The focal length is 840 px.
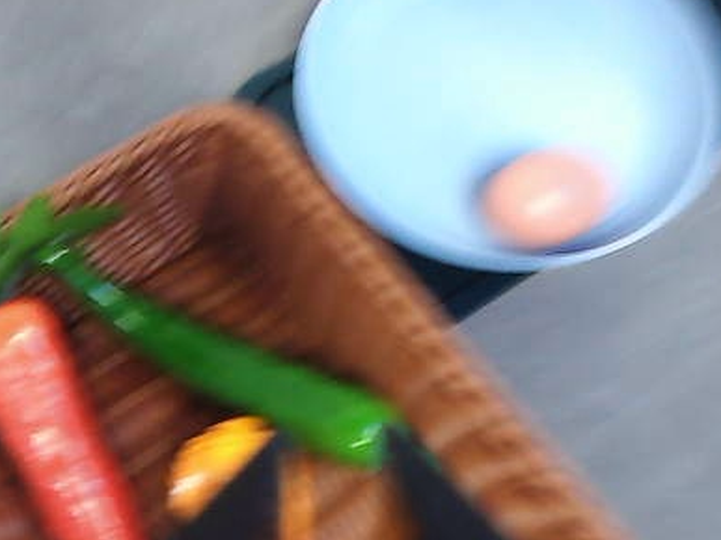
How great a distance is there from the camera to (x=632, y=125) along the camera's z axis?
0.434 meters

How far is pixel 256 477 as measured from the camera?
0.108m

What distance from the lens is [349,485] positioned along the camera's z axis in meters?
0.360

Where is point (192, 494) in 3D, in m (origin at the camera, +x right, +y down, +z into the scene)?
(-0.062, 0.083, 0.316)

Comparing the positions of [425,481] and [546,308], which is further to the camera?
[546,308]

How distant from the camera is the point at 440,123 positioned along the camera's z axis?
1.428 feet

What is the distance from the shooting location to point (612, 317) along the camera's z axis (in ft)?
1.318

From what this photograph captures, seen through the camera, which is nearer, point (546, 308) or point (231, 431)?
point (231, 431)

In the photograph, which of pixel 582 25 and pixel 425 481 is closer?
pixel 425 481

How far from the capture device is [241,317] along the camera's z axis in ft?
1.281

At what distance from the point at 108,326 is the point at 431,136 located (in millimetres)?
185

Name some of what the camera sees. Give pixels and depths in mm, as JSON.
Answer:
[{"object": "light-blue plate", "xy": [509, 38], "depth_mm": 455}, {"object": "long green pepper", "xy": [230, 365], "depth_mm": 351}, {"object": "brownish-pink egg", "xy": [544, 198], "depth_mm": 379}, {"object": "carrot", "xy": [51, 429], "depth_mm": 326}, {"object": "brown wicker basket", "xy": [285, 261], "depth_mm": 379}, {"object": "corn cob", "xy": [215, 460], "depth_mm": 315}]

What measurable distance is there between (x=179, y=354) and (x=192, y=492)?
0.207 feet

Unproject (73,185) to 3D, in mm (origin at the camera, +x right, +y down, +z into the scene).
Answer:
(-120, -36, 352)

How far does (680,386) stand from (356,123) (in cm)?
19.7

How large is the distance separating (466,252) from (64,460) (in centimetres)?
19.1

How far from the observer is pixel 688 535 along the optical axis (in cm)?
36.7

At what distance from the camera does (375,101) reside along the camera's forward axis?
1.432 ft
